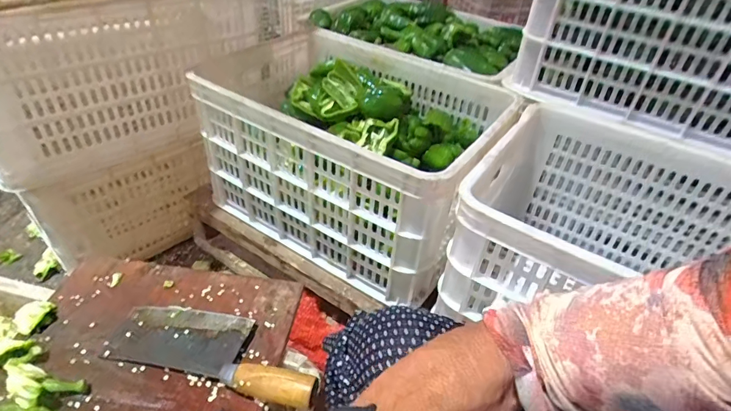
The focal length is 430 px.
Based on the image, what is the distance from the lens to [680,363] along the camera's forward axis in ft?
0.71

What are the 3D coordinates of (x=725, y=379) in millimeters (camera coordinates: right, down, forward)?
(171, 83, 205)

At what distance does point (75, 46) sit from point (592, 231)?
0.96 metres

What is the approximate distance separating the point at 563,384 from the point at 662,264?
2.145 ft

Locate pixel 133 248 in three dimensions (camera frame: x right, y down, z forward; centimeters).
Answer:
(-52.8, 9.8, 98.6)

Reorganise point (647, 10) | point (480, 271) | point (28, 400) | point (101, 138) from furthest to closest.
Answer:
point (101, 138) > point (647, 10) > point (480, 271) > point (28, 400)

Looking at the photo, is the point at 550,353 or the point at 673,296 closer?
the point at 673,296

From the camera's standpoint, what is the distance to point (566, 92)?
0.76 meters

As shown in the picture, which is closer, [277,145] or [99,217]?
[277,145]

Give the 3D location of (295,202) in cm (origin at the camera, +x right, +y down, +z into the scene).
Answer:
(-12.4, -0.6, 76.7)

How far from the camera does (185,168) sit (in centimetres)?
97.4

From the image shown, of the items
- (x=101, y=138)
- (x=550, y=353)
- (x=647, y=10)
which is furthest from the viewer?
(x=101, y=138)

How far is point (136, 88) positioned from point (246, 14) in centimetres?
26.3

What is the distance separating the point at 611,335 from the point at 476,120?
65.6cm

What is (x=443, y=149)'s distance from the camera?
2.636 ft

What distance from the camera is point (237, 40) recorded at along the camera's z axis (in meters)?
0.90

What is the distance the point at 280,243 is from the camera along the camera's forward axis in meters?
0.86

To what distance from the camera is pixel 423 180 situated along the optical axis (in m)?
0.57

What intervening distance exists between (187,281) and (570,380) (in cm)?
46.5

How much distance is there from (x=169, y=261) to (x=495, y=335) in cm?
93.8

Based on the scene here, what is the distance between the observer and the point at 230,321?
0.51 metres

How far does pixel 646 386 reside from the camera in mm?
231

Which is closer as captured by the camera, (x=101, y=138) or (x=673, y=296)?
(x=673, y=296)
